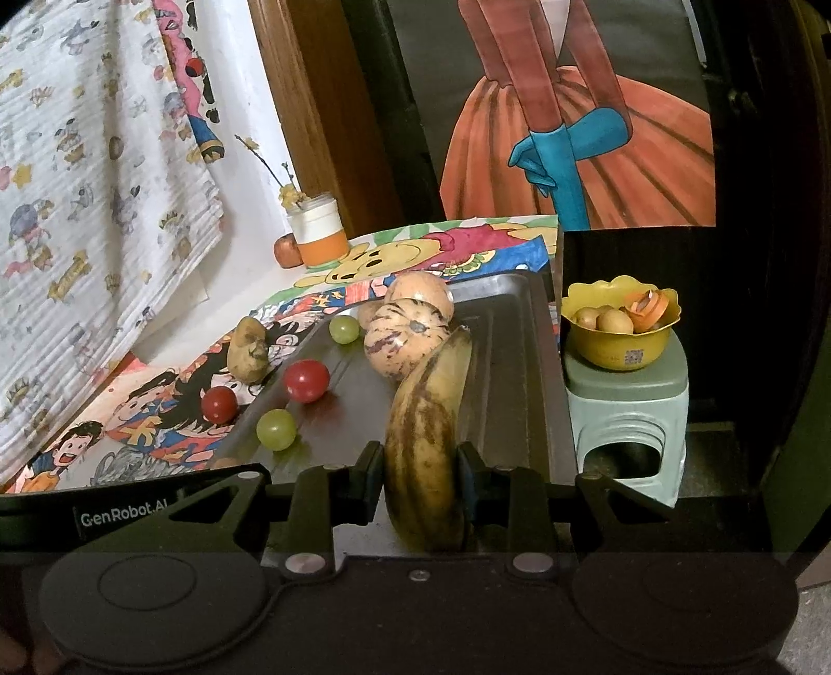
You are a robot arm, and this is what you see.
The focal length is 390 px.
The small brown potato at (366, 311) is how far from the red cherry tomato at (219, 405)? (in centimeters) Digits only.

14.1

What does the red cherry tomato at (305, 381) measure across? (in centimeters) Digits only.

3.1

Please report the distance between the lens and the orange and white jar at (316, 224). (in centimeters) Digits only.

54.7

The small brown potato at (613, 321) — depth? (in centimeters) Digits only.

55.6

